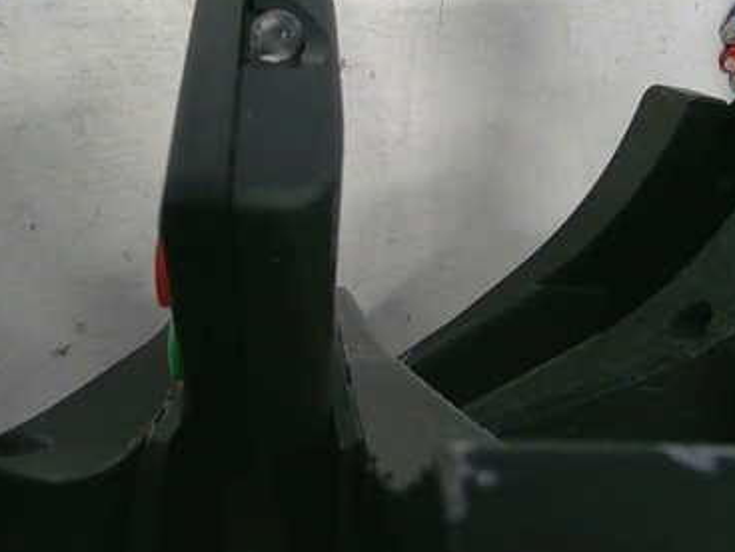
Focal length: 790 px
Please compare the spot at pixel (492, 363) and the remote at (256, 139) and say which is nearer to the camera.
The remote at (256, 139)
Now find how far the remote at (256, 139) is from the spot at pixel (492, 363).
~5.9 inches
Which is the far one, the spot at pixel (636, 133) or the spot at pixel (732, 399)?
The spot at pixel (636, 133)
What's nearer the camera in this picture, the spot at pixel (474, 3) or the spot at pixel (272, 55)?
The spot at pixel (272, 55)
